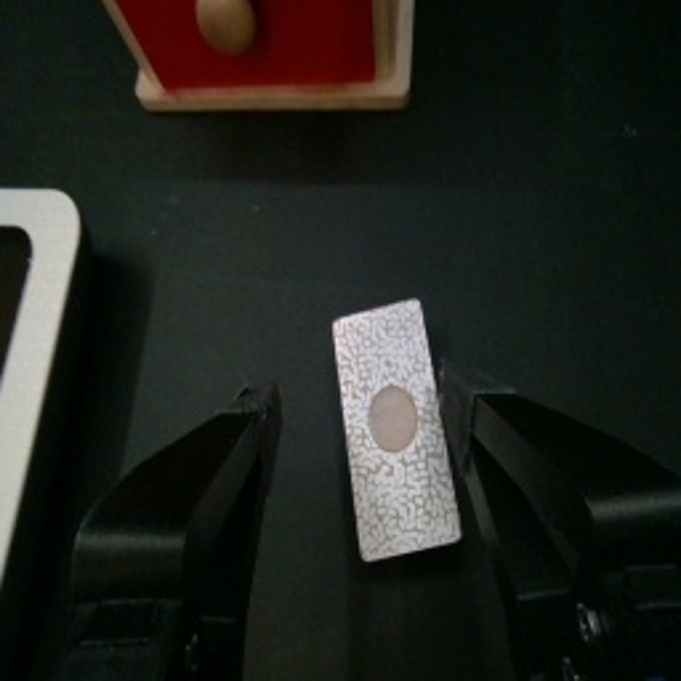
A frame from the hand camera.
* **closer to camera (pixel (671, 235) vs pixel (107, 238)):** pixel (671, 235)
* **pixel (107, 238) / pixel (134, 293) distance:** 0.030 meters
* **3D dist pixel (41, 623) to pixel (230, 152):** 0.174 meters
